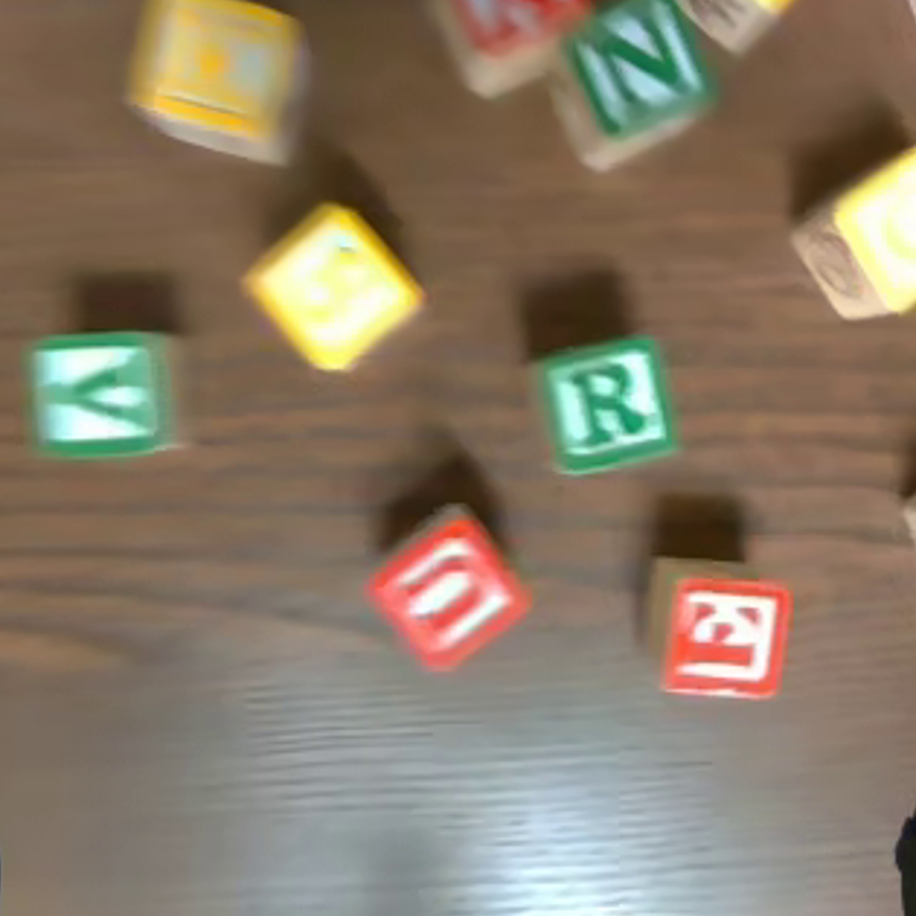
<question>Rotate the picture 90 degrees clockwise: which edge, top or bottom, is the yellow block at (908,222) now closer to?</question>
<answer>bottom</answer>
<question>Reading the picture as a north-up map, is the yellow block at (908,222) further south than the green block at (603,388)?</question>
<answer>no</answer>
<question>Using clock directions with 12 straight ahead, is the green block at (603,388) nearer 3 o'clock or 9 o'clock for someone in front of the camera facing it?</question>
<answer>9 o'clock</answer>
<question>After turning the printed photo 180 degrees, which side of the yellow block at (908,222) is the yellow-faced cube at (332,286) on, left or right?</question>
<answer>right</answer>
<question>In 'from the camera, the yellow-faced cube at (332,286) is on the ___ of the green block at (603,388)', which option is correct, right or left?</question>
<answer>left</answer>
